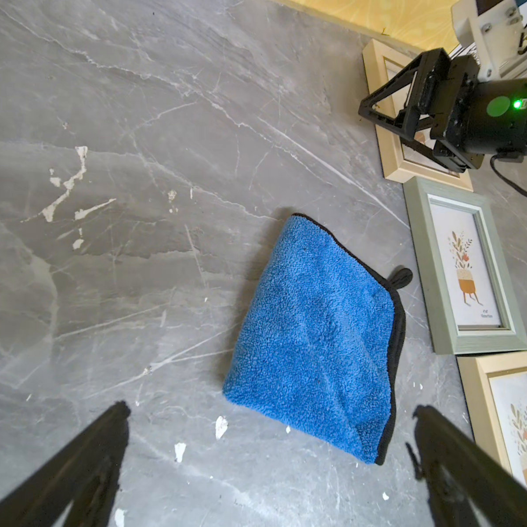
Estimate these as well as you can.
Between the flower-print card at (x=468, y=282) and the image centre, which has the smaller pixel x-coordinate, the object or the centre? the centre
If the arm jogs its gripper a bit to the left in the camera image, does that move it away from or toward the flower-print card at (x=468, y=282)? away from
